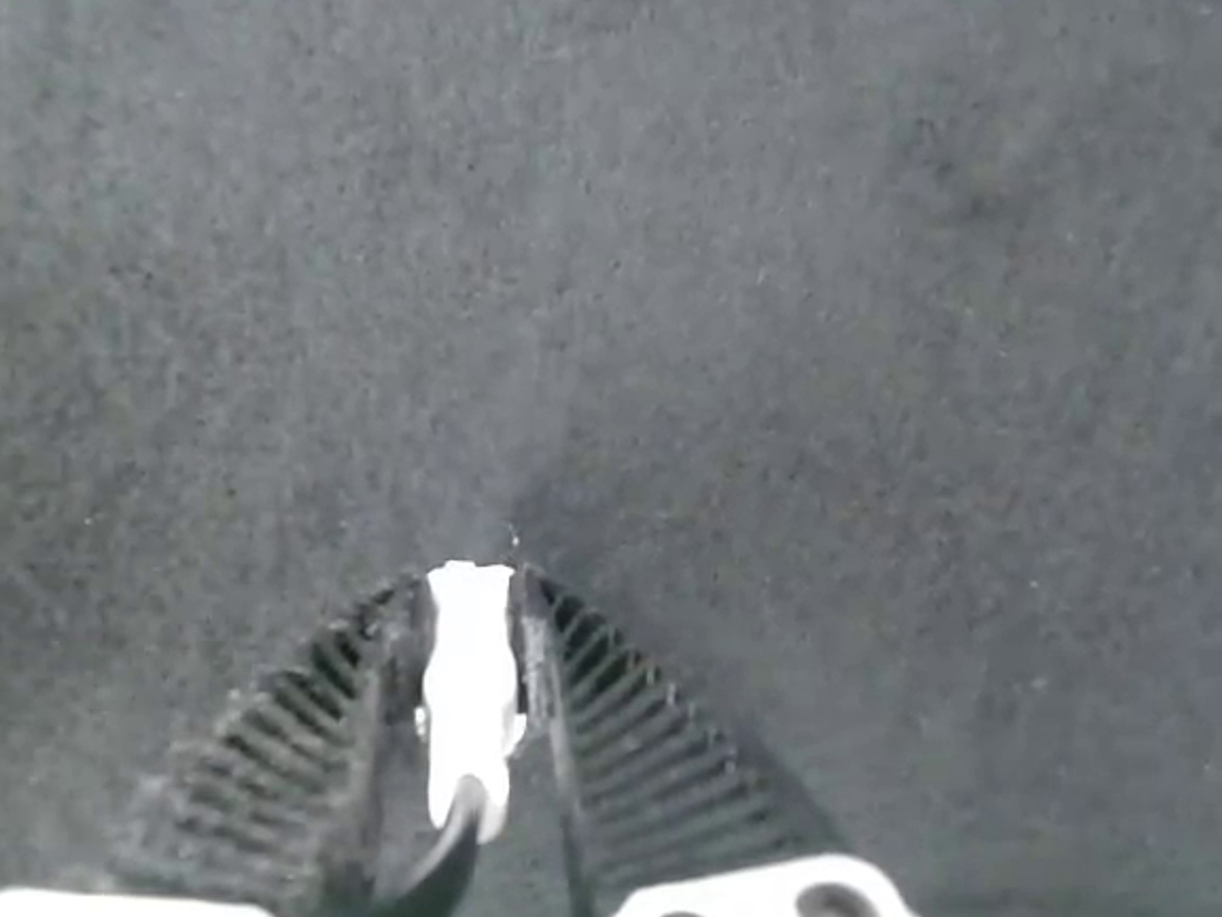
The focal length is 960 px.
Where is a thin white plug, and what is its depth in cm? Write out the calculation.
Pixel: (469, 690)
Edge pixels: (423, 697), (516, 706)
Apparent size = sqrt((516 - 423)^2 + (706 - 697)^2) = 93 px
Real size ≈ 1.1 cm
Depth = focal length * real size / apparent size = 960 * 1.1 / 93 = 11.4 cm
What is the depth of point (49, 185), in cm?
12.8
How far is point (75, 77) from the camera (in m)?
0.13
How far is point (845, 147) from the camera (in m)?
0.13
